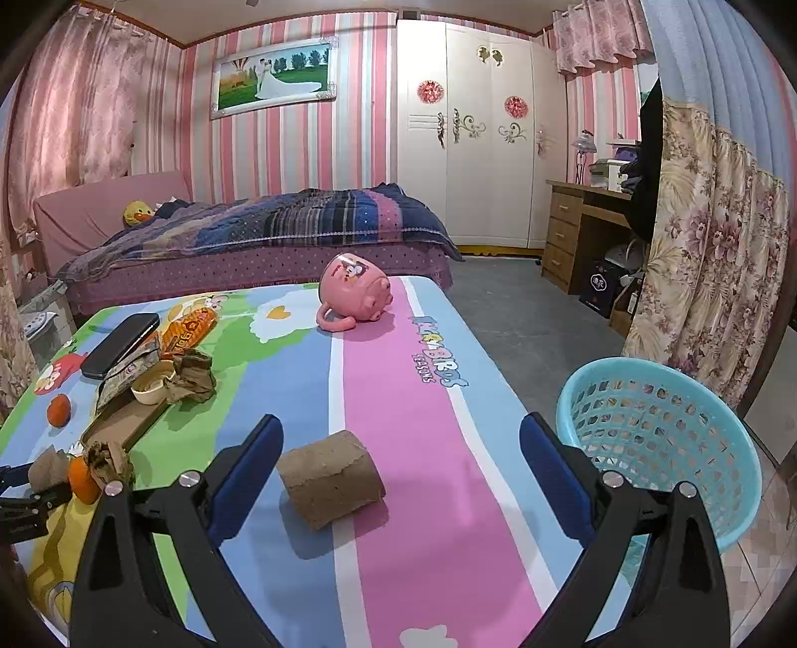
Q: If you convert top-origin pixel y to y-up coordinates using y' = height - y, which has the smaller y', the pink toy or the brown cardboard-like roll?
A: the brown cardboard-like roll
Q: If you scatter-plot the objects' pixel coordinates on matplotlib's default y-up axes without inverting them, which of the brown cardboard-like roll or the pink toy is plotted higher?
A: the brown cardboard-like roll
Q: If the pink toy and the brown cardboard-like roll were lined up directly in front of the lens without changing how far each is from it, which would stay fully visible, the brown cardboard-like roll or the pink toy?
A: the brown cardboard-like roll
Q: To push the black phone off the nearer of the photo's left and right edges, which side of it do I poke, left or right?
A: right
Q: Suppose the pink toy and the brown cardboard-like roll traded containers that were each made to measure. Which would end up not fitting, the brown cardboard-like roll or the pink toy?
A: the pink toy
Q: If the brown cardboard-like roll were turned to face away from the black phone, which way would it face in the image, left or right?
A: right
